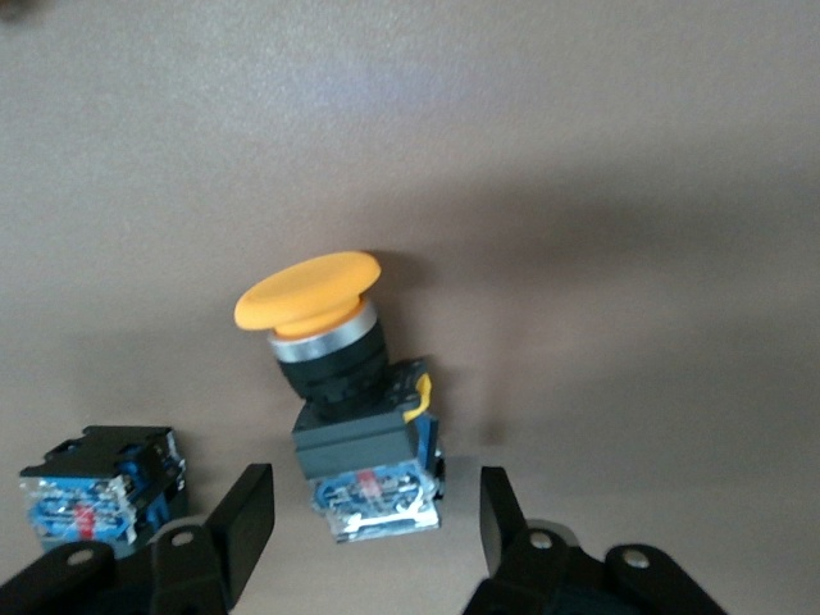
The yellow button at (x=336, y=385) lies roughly 2.1 inches from the fingertips.
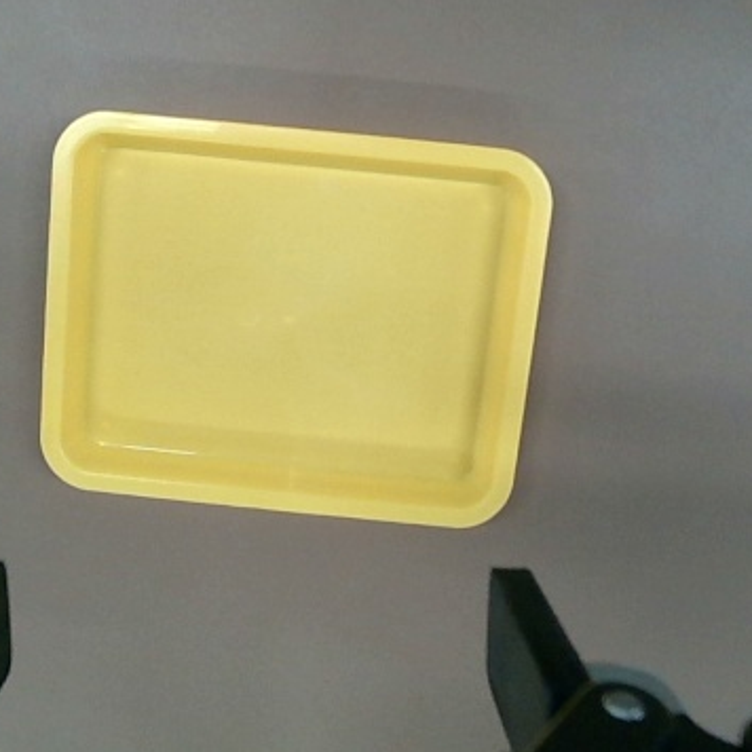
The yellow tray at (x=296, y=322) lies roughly 16.7 inches from the fingertips.
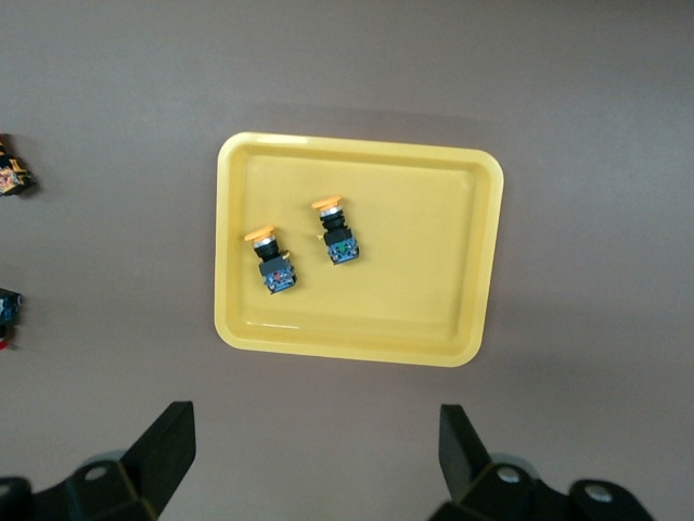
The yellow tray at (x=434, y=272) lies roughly 15.3 inches from the fingertips.
